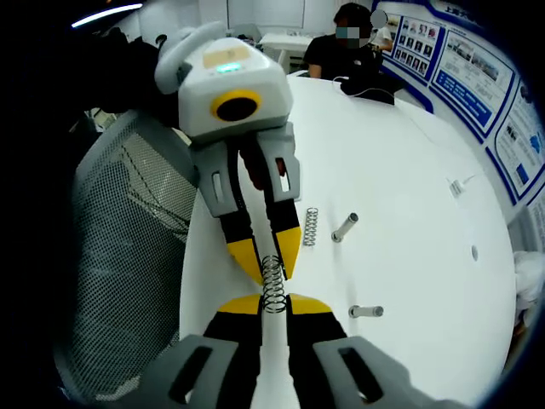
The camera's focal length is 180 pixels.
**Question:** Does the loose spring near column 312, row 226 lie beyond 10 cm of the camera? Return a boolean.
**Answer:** true

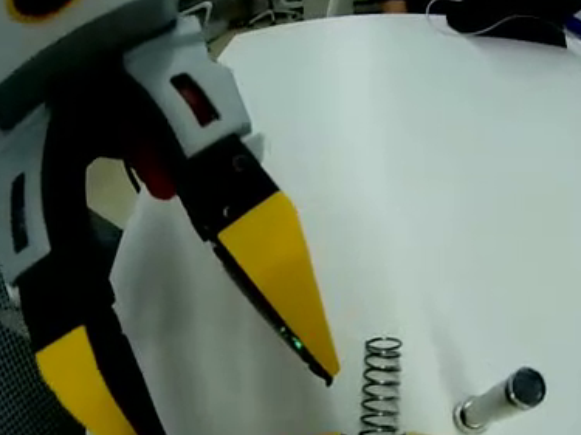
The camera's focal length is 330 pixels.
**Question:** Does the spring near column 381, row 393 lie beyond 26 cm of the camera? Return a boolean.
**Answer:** false

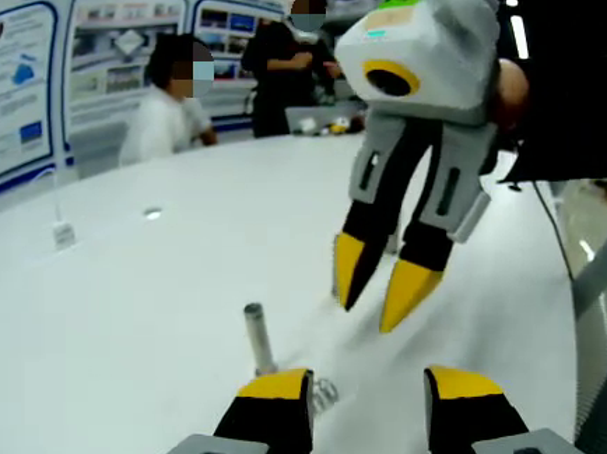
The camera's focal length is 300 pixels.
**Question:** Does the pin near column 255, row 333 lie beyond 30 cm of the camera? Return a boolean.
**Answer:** false

